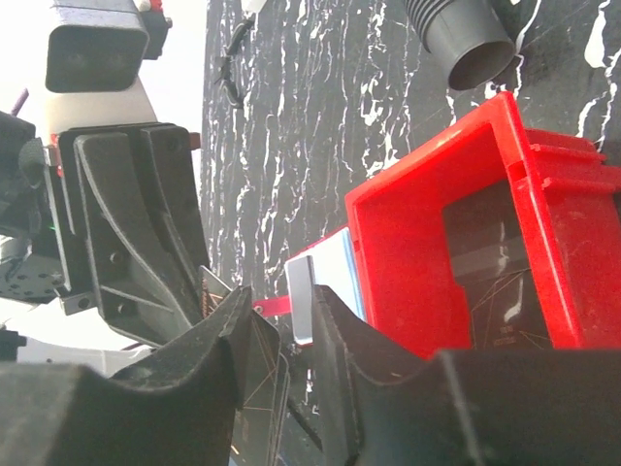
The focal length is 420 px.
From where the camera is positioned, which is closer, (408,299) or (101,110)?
(101,110)

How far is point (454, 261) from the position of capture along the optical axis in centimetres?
28.0

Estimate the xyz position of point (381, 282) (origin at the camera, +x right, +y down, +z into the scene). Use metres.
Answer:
(0.042, 0.030, 0.254)

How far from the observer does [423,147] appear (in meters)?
0.214

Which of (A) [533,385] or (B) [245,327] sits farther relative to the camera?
(B) [245,327]

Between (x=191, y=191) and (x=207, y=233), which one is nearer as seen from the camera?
(x=191, y=191)

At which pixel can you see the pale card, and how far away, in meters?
(329, 274), 0.423 meters

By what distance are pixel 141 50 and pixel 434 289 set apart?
214 mm

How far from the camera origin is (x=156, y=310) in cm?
20.3

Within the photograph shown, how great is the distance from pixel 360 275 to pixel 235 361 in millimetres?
168

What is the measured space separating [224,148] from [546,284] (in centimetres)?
64.2

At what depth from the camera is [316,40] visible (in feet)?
1.497

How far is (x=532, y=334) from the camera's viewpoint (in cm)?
23.1

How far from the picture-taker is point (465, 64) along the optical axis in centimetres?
26.1

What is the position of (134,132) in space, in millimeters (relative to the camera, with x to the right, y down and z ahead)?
(-86, -49, 201)

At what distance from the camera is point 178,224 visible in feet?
0.664

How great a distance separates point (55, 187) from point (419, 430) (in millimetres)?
209

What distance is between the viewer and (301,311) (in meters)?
0.467
